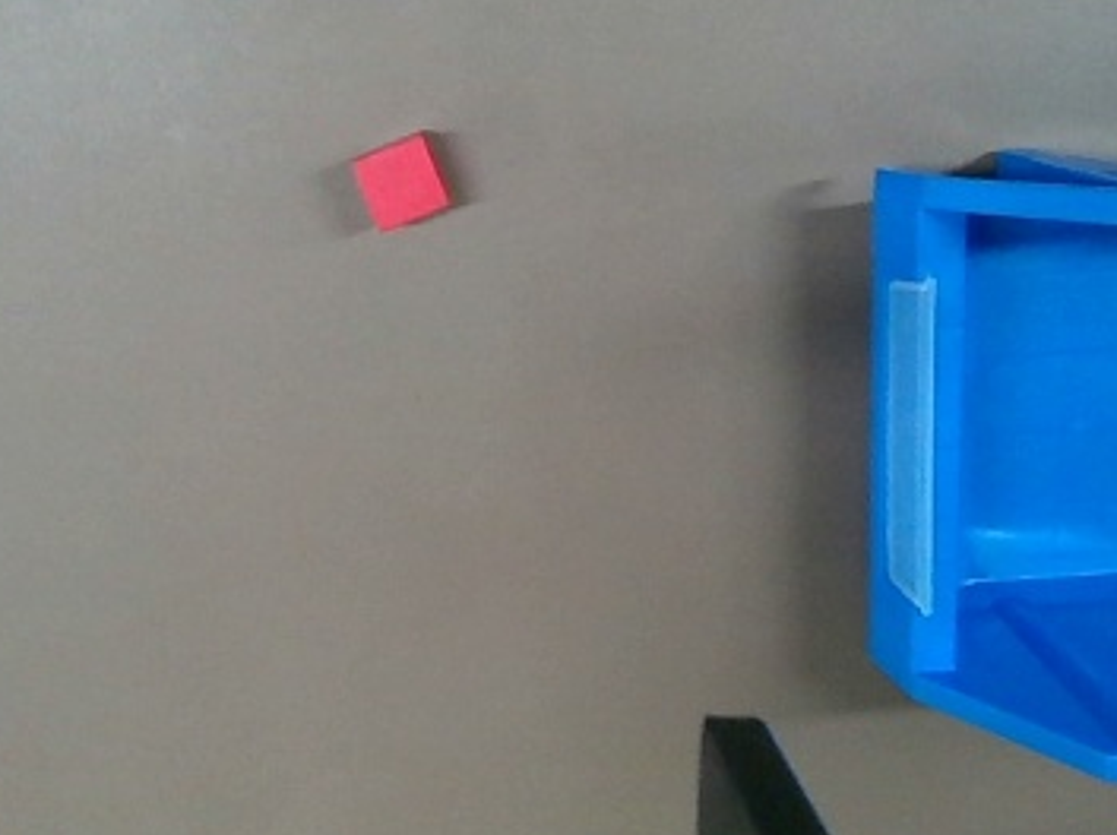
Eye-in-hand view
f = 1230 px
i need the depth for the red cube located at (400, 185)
About 56.6 cm from the camera.

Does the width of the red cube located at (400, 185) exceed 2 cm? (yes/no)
yes

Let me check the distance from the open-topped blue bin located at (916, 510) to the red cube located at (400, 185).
27.7 cm or so.

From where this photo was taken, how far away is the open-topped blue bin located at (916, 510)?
Its depth is about 55.3 cm.

